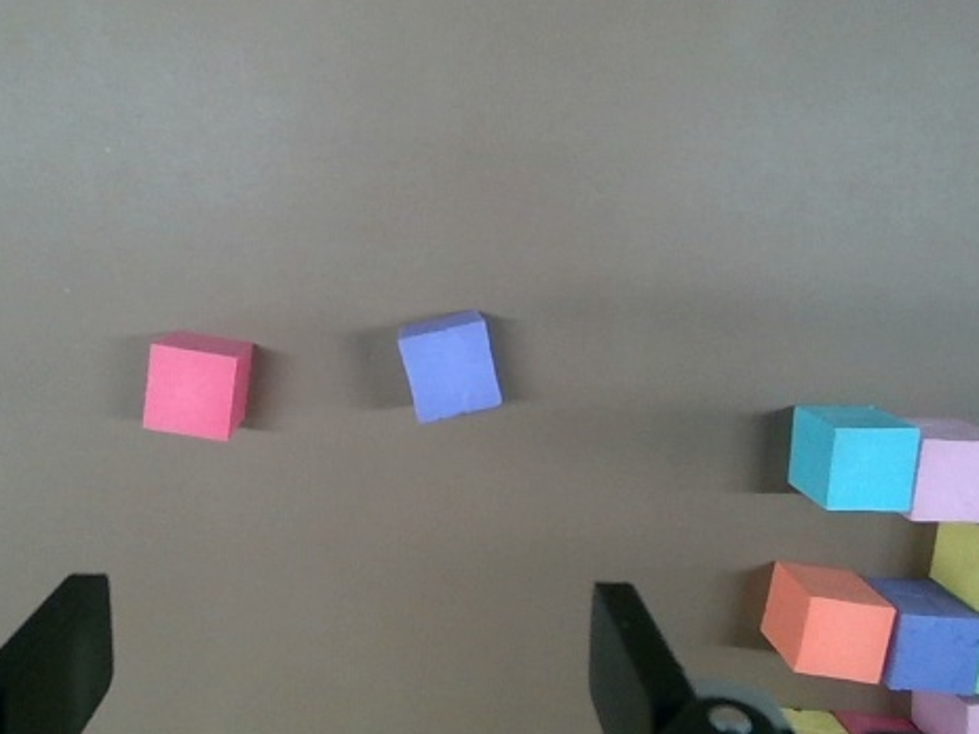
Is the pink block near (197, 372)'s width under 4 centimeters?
No

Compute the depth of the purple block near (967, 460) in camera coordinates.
55.3 centimeters or so.

